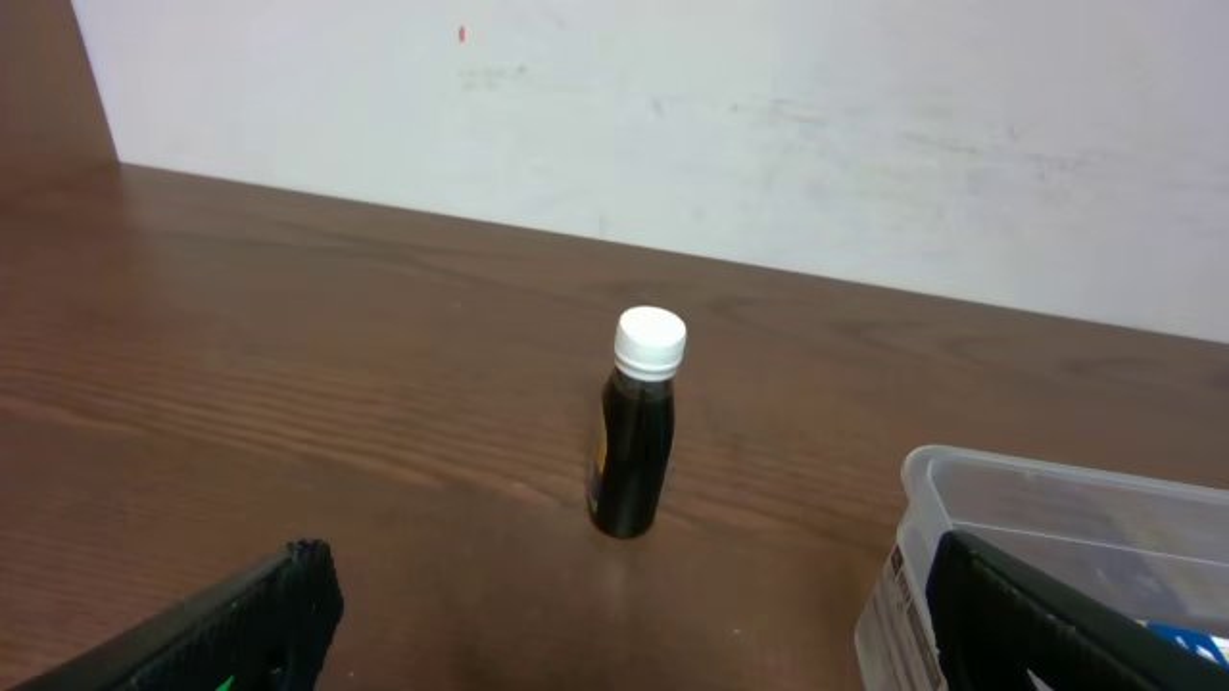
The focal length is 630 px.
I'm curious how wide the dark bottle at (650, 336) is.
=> 3.2 centimeters
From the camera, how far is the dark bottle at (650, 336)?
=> 25.9 centimeters
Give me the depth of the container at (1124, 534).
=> 24.8 centimeters
